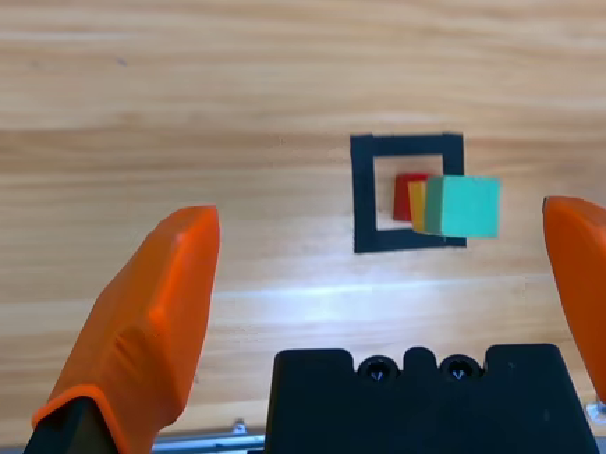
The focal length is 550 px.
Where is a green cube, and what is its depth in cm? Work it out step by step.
Position in the image: (463, 204)
Edges: (425, 205), (497, 208)
Apparent span = sqrt((497 - 425)**2 + (208 - 205)**2) = 72 px
Physical span ~ 5.0 cm
Depth = focal length * physical span / apparent span = 550 * 5.0 / 72 = 38.2 cm
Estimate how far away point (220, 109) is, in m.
0.458
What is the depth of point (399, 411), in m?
0.071
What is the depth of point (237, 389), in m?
0.455
